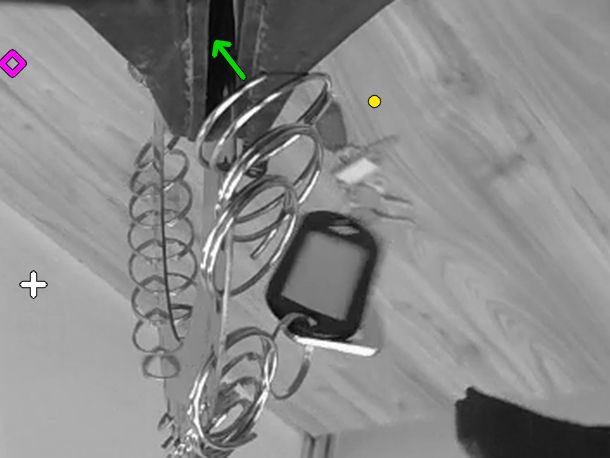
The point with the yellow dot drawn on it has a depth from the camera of 54.6 cm.
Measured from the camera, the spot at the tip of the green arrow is 10.6 cm away.
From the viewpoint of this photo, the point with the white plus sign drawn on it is 73.2 cm away.
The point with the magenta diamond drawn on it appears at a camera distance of 56.9 cm.
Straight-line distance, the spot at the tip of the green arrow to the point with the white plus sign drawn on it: 68.4 cm.
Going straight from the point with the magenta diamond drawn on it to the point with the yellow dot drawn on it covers 28.7 cm.
